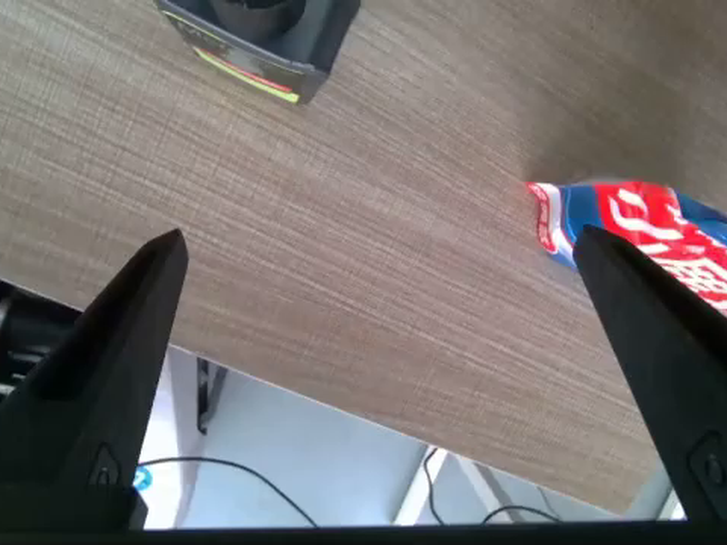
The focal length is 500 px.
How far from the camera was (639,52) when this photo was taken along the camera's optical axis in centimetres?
29.7

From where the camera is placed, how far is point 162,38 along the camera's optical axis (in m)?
0.243

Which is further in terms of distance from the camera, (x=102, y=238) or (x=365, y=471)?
(x=365, y=471)

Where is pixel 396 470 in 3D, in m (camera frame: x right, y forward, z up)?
(0.078, 1.188, -0.473)

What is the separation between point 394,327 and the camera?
30.5 centimetres

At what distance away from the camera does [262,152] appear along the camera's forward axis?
266 mm

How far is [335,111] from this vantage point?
269 millimetres

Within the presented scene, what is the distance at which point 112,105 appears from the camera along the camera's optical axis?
24.5 cm

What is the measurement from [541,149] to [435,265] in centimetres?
9.3

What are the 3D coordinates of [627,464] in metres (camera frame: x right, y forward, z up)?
(0.189, 0.361, -0.137)

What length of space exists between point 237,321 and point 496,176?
0.572 feet

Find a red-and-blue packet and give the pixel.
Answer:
[682, 241]

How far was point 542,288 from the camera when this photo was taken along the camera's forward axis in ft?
1.053

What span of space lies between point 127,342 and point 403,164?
22.1 centimetres

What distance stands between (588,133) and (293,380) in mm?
232

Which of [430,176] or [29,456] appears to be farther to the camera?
[430,176]

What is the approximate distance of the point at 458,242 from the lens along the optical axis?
0.301 meters

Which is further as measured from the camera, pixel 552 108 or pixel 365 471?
pixel 365 471
